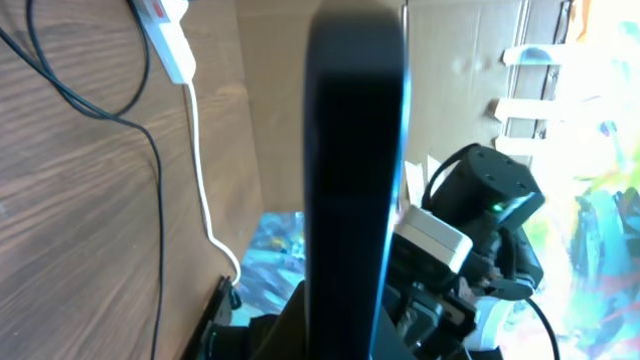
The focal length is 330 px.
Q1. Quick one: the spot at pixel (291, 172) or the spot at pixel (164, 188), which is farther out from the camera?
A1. spot at pixel (291, 172)

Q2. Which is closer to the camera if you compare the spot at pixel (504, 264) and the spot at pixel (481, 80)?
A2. spot at pixel (504, 264)

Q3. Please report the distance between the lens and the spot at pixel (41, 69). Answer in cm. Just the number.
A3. 29.2

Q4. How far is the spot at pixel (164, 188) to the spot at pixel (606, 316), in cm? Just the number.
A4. 157.4

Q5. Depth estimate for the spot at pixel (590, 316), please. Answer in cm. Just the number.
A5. 121.5

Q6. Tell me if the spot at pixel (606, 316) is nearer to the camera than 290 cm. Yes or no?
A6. yes

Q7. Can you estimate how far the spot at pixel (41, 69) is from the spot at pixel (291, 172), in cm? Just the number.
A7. 77.0

